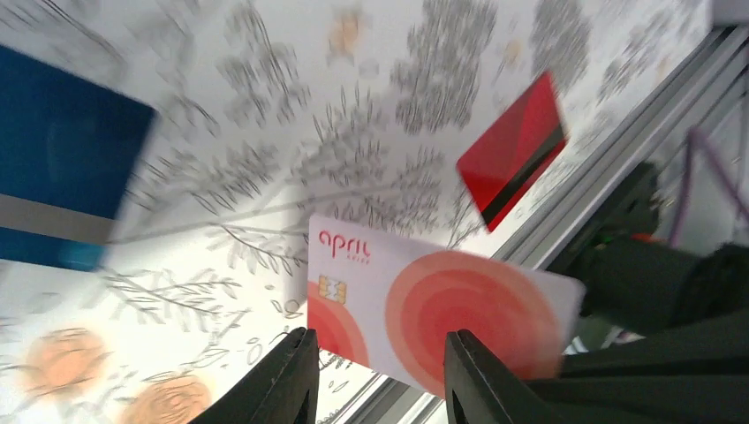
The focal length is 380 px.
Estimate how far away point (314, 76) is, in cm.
14.1
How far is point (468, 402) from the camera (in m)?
0.075
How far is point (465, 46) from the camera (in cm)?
17.8
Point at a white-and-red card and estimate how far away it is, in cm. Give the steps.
Pixel: (460, 309)
Endpoints: (307, 287), (562, 352)
Size in pixels = √((562 − 307)² + (352 − 287)²) = 263 px
Physical size ≈ 8.4 cm
Depth = focal length × physical size / size in pixels = 380 × 8.4 / 263 = 12.1 cm
